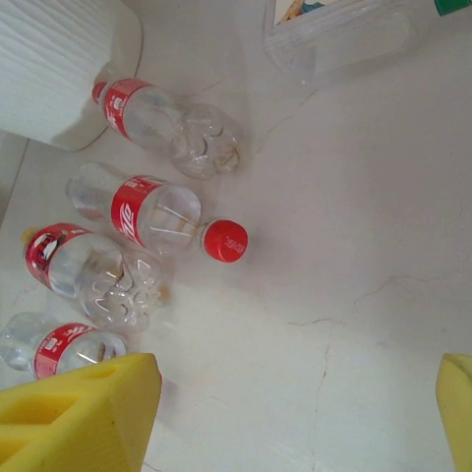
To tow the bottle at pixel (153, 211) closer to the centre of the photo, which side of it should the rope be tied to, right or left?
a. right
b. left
a

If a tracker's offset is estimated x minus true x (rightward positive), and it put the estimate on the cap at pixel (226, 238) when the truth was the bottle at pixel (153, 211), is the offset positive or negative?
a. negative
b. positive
b

